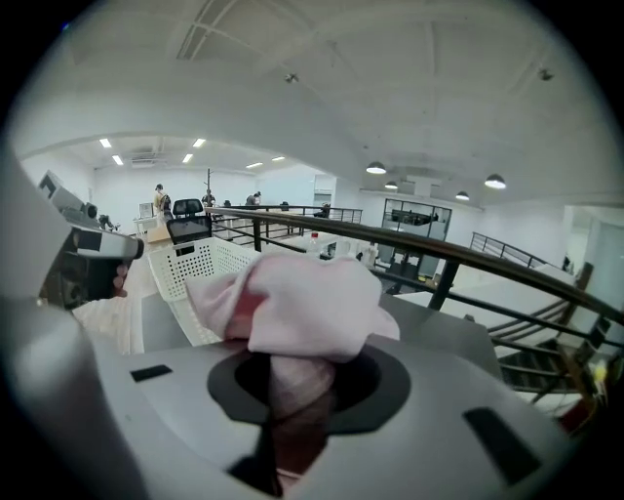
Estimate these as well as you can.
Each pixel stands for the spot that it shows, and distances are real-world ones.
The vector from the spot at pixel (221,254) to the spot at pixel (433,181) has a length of 6.77 meters.
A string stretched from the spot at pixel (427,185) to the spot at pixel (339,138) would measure 3.78 meters.
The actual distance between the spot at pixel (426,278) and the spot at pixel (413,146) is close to 6.22 meters.
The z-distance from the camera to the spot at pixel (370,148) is 3.96 meters.
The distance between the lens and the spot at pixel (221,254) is 0.51 meters.
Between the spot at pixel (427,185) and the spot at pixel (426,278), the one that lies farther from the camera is the spot at pixel (426,278).
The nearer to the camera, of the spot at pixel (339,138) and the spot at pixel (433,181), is the spot at pixel (339,138).
